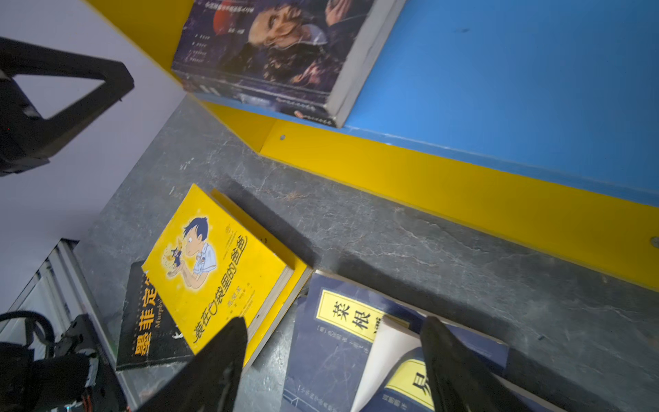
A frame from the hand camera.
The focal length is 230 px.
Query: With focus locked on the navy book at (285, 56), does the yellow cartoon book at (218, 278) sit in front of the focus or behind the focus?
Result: behind the focus
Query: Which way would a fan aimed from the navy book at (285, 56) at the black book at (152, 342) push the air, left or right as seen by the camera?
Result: left
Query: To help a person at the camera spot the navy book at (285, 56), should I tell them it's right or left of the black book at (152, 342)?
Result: right
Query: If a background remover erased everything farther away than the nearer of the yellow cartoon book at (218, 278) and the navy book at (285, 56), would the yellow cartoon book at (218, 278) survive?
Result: no
